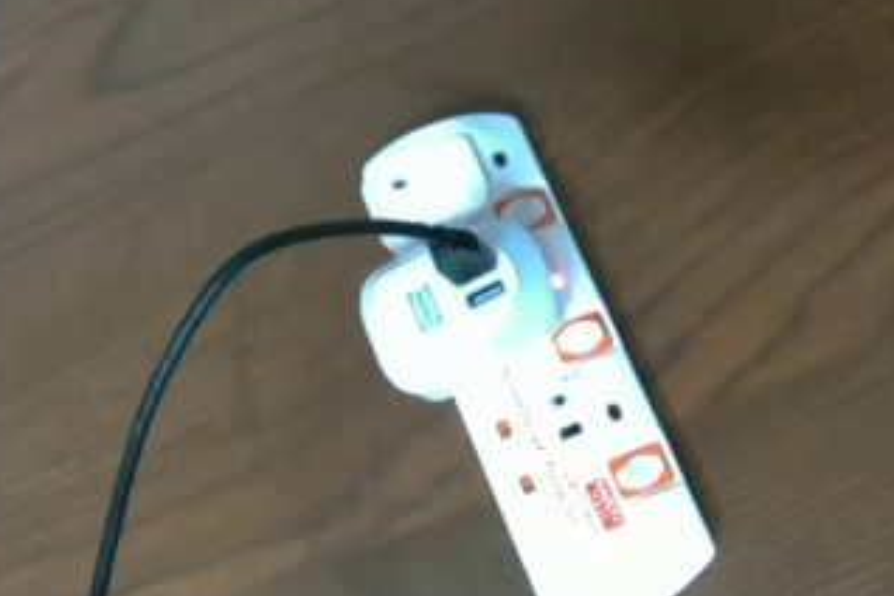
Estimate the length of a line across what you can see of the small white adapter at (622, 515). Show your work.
True size ≈ 6.7 cm
Endpoints: (523, 563), (688, 485)
Apparent size = √((688 − 523)² + (563 − 485)²) = 183 px
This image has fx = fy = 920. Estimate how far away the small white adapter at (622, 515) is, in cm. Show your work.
Depth = focal length × true size / apparent size = 920 × 6.7 / 183 = 33.7 cm
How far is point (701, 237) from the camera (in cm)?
36.5
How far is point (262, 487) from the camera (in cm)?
39.6
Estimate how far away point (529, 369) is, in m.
0.346
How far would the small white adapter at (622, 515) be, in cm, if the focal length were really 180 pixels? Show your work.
Depth = focal length × true size / apparent size = 180 × 6.7 / 183 = 6.6 cm
